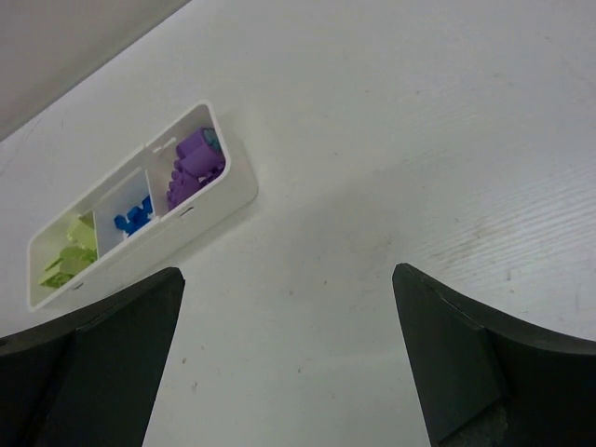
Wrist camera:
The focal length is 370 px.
Prompt: Before I pick it up, is the white three-compartment plastic tray at (x=142, y=176) wider than 20 cm? Reply YES or NO.
Response: NO

Prompt: Estimate how far from the lens the white three-compartment plastic tray at (x=142, y=176) is. Use centimeters.
Response: 39.6

